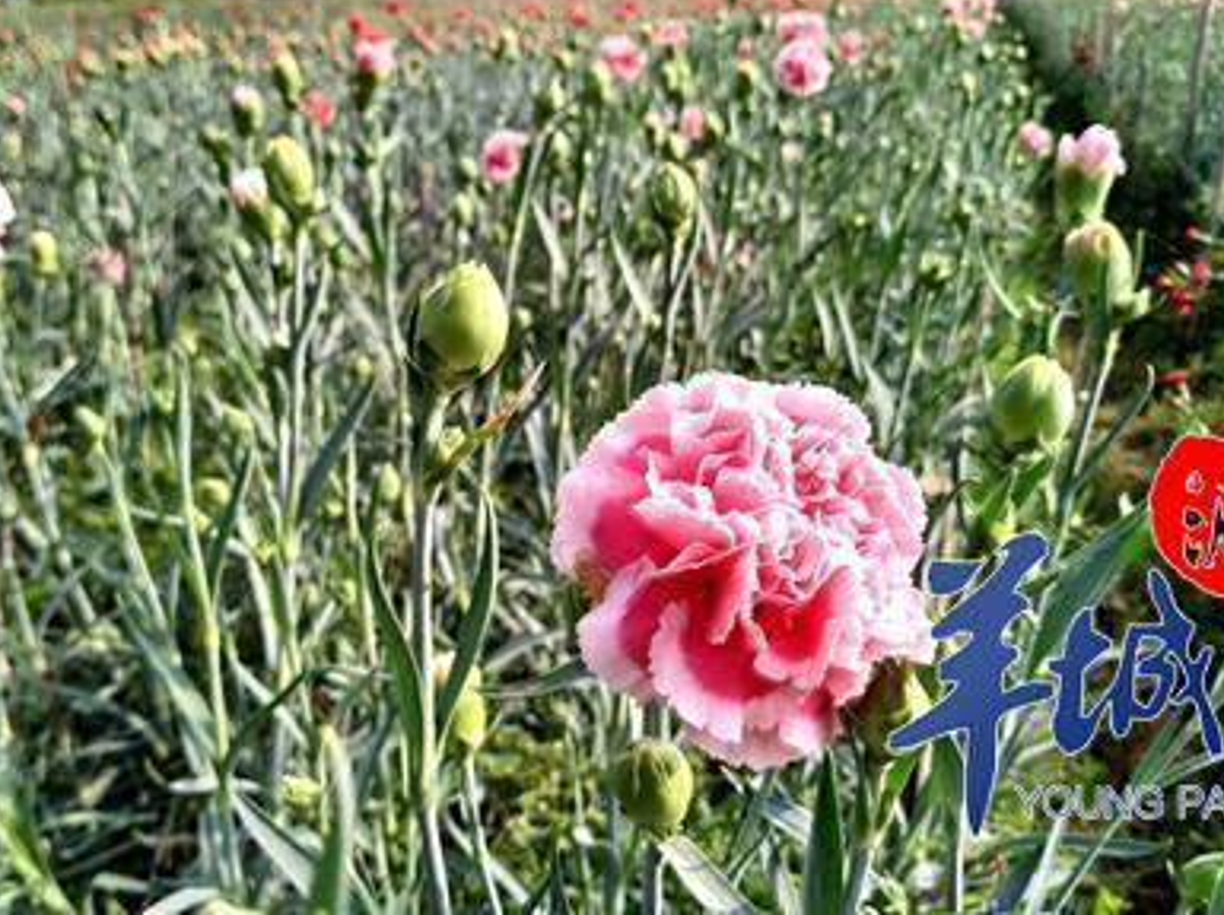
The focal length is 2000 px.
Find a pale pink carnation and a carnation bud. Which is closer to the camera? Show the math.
Pale pink carnation: pixel (742, 560), depth ≈ 38.6 cm
Carnation bud: pixel (459, 325), depth ≈ 43.3 cm
Comparison: 38.6 < 43.3
Closer: pale pink carnation
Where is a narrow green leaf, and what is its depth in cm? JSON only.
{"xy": [475, 617], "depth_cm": 41.4}
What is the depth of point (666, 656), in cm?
38.2
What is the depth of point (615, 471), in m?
0.40
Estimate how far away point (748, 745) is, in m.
0.39
